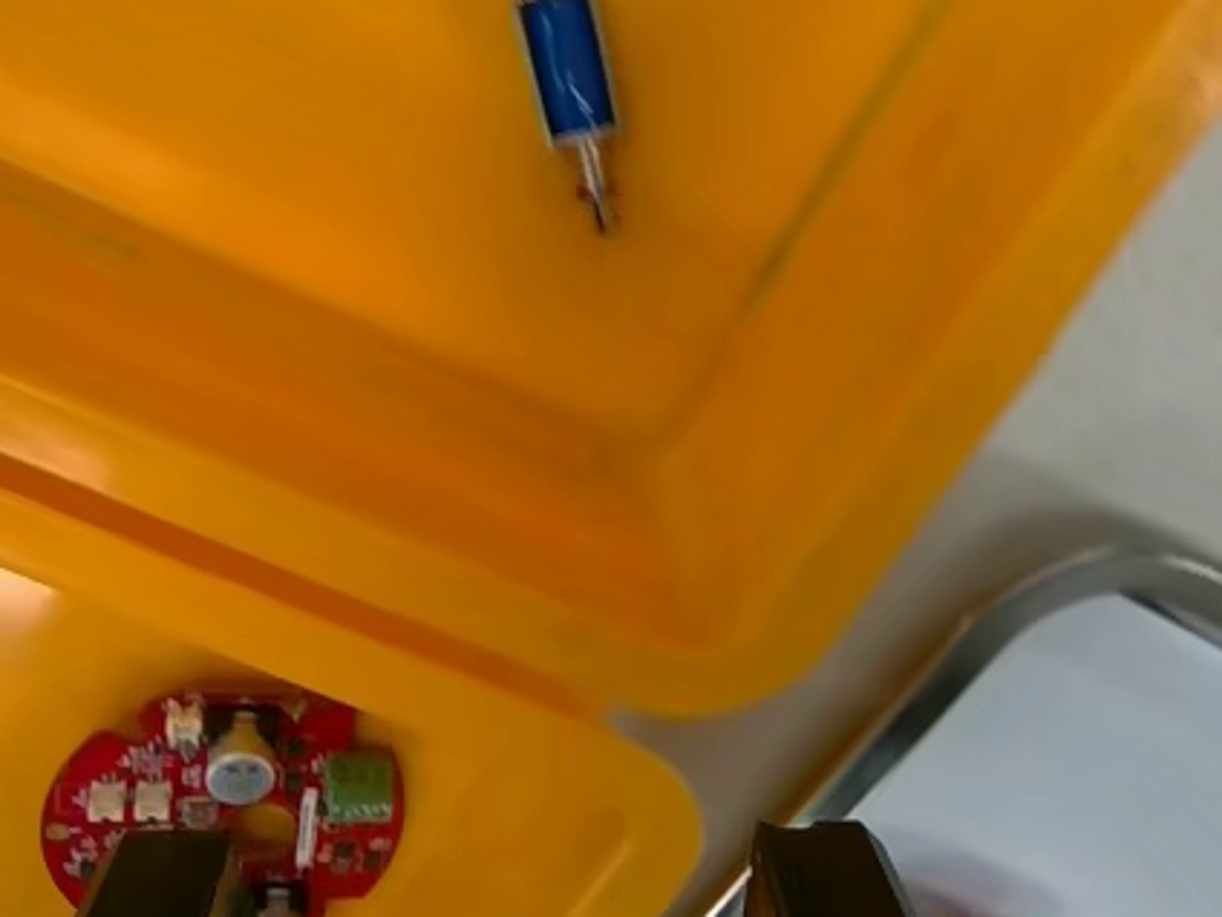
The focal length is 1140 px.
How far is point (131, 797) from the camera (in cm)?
27.9
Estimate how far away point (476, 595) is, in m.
0.195
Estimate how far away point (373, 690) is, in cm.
20.5
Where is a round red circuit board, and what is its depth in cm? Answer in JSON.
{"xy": [298, 794], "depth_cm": 29.0}
